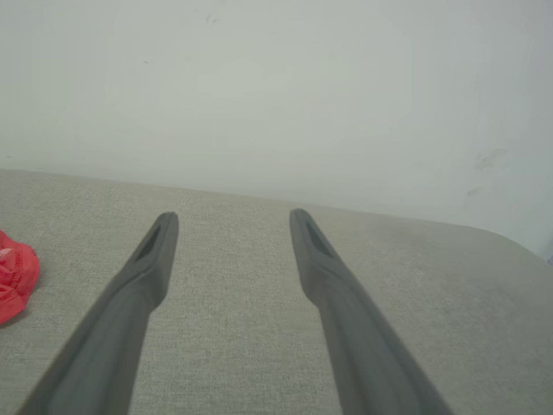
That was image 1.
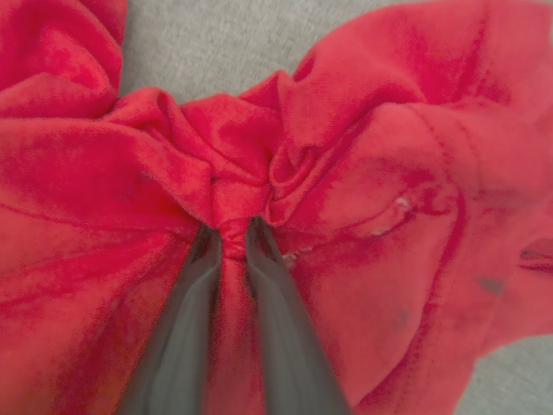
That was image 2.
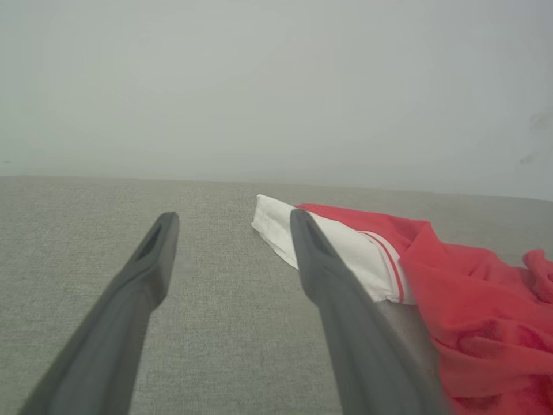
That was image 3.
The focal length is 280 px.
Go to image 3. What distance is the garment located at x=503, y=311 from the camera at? about 17.7 cm
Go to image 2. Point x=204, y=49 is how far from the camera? about 12.2 cm
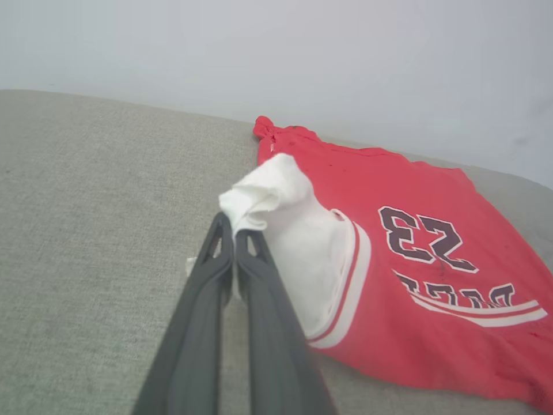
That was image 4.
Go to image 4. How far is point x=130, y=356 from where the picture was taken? about 16.5 cm
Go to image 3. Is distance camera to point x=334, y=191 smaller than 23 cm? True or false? false
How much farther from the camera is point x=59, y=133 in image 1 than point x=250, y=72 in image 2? 38.6 cm
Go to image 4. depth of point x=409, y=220 about 33.3 cm
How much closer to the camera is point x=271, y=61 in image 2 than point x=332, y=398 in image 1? 9.7 cm
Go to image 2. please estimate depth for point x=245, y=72 about 12.2 cm
